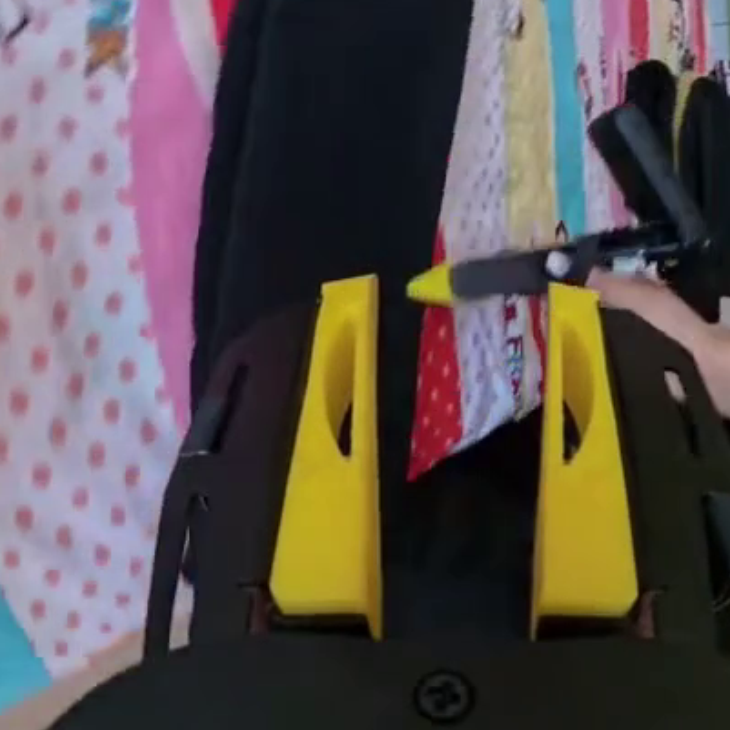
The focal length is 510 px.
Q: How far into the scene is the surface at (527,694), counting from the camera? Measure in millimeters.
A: 49 millimeters
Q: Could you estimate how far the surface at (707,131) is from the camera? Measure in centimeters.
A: 55.9 centimeters
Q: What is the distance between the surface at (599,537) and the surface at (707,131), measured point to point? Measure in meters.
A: 0.748 meters
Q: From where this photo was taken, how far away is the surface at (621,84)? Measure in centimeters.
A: 57.5 centimeters
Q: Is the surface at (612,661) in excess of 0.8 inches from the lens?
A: yes
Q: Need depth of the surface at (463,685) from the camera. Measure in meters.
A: 0.052 meters
